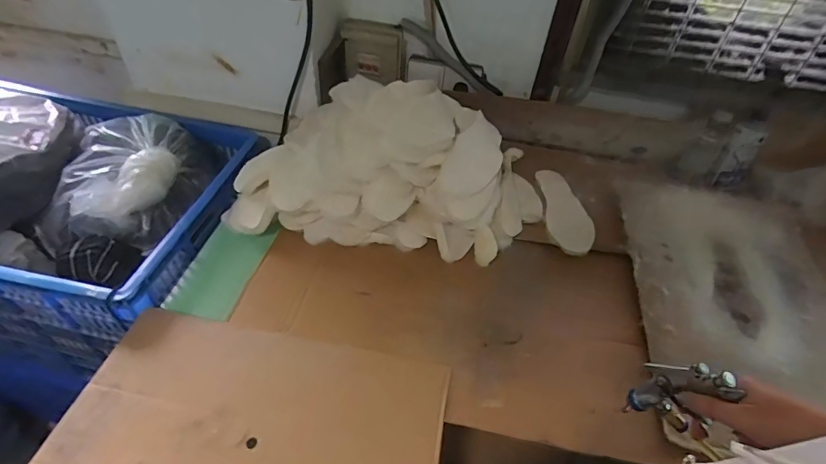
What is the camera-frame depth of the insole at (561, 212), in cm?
91.0
